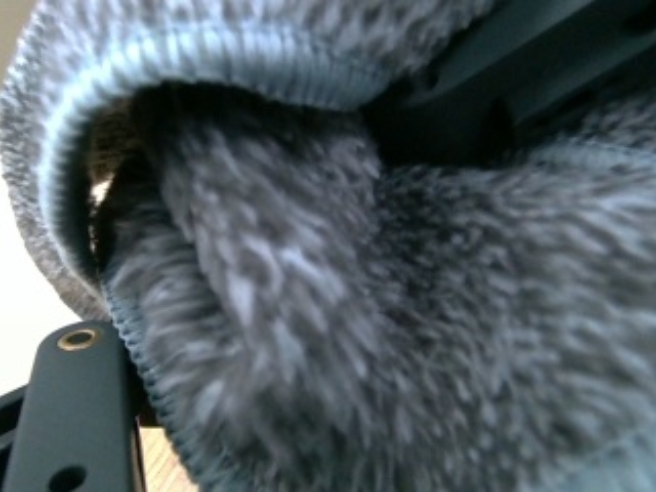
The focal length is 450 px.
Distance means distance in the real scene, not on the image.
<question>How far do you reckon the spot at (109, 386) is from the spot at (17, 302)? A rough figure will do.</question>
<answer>9 inches.</answer>
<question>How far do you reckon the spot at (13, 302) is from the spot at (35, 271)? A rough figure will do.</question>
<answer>1 inch.</answer>
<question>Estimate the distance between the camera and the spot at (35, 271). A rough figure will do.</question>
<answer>10 inches.</answer>
